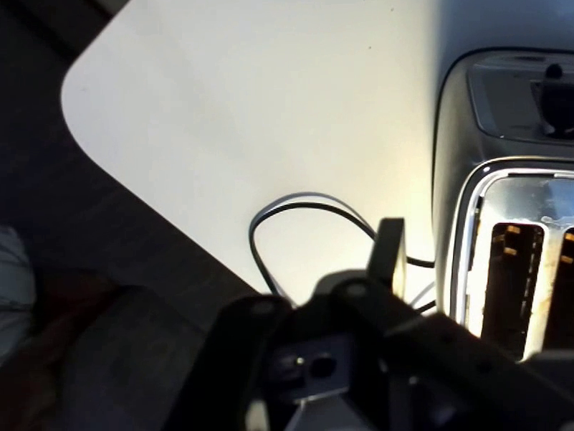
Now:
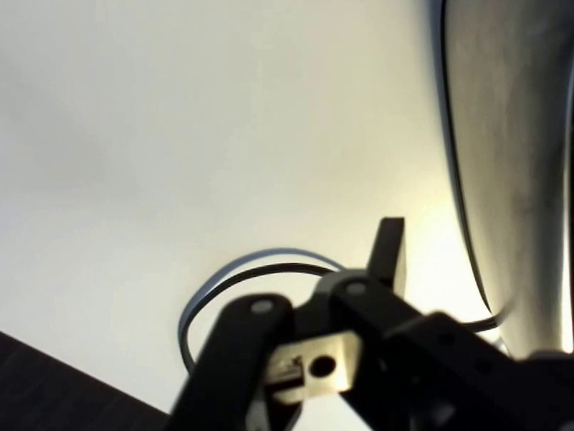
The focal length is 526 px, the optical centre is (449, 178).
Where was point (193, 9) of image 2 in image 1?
[298, 53]
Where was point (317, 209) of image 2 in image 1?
[348, 176]
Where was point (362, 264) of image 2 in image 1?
[369, 214]
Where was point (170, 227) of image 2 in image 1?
[259, 168]
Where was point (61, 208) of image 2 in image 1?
[198, 144]
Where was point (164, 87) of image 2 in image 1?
[272, 91]
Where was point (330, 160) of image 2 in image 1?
[362, 151]
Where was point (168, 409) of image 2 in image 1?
[234, 270]
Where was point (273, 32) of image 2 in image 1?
[342, 74]
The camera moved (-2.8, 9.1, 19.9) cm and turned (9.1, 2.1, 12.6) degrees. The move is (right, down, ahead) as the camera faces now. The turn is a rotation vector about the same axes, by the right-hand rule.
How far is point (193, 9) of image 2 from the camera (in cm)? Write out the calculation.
Match in image 1: (298, 53)
Lens distortion: small
With the camera's turn undone = (298, 53) rotated by (-9.1, -2.1, -12.6) degrees = (266, 175)
Parallax in y = 175 - 9 = 166 px
Pixels from centre = 175 - 178 = -3 px
Depth = (focal length · move down - pixels from centre · move ahead) / parallax = (526 · 9.1 - (-3) · 19.9) / 166 = (4786.6 - (-59.7)) / 166 = 4846.3 / 166 = 29.2 cm
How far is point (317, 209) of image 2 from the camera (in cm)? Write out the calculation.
Match in image 1: (348, 176)
Lens distortion: small
With the camera's turn undone = (348, 176) rotated by (-9.1, -2.1, -12.6) degrees = (338, 285)
Parallax in y = 285 - 209 = 76 px
Pixels from centre = 285 - 178 = 107 px
Depth = (focal length · move down - pixels from centre · move ahead) / parallax = (526 · 9.1 - 107 · 19.9) / 76 = (4786.6 - 2129.3) / 76 = 2657.3 / 76 = 35.0 cm
